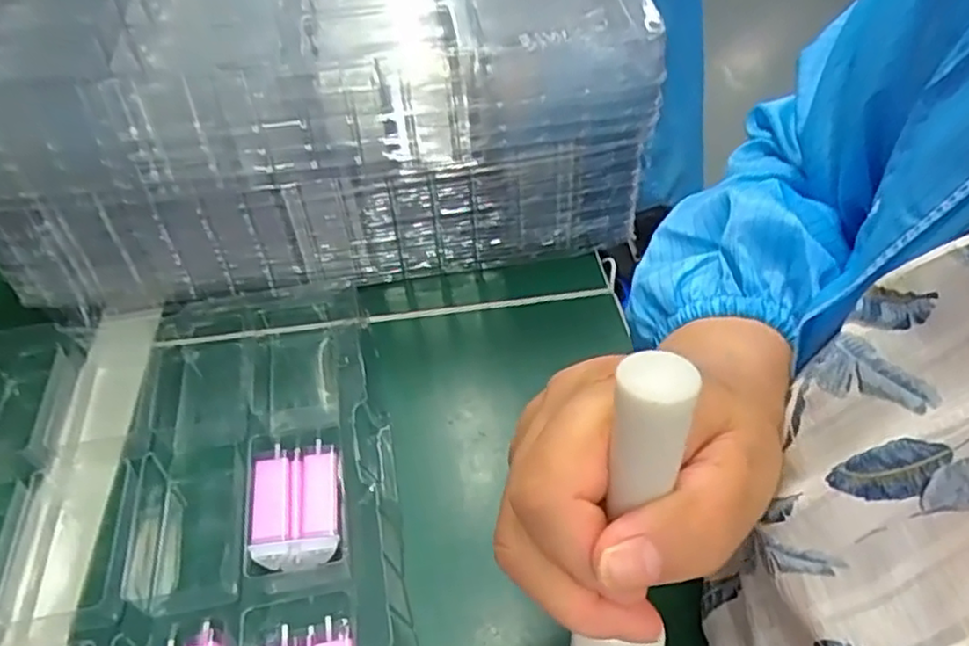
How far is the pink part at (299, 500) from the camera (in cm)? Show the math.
Edge pixels: (294, 450), (293, 570)
True span ≈ 6.0 cm
Span in the image = √((294 - 293)² + (570 - 450)²) = 120 px
Focal length ≈ 690 px
Distance from the camera = focal length × true span / span in the image = 690 × 6.0 / 120 = 34.5 cm
